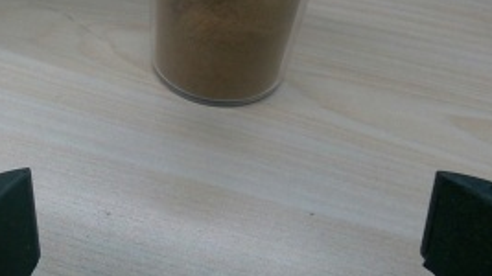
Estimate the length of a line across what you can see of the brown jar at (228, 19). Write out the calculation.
True size ≈ 5.6 cm
Edge pixels: (153, 19), (299, 19)
Size in the image = 299 − 153 = 146 px
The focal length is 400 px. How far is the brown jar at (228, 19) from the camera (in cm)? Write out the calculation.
Distance = focal length × true size ÷ size in the image = 400 × 5.6 ÷ 146 = 15.3 cm
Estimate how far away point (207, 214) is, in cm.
13.3
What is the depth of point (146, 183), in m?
0.139
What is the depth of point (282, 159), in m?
0.151
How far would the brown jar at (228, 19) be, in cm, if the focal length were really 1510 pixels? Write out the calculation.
Distance = focal length × true size ÷ size in the image = 1510 × 5.6 ÷ 146 = 57.9 cm
